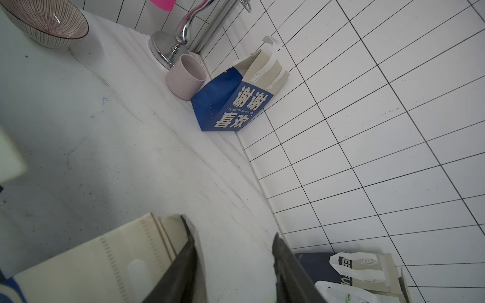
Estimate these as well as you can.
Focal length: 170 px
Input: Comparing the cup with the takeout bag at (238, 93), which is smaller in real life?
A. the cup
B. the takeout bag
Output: A
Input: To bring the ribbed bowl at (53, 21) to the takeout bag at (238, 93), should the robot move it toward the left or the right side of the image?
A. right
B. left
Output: A
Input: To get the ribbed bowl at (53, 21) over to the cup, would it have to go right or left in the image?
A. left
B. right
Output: B
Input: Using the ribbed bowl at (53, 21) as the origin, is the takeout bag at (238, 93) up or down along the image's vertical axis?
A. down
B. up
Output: A
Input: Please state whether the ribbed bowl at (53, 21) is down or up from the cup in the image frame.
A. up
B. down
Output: A
